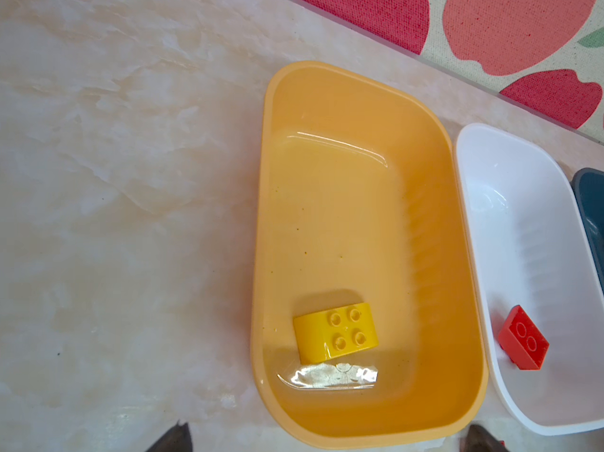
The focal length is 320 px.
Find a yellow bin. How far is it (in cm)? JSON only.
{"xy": [360, 211], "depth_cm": 29.3}
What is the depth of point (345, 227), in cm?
28.2
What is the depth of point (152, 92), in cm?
25.3
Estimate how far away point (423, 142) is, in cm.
28.7
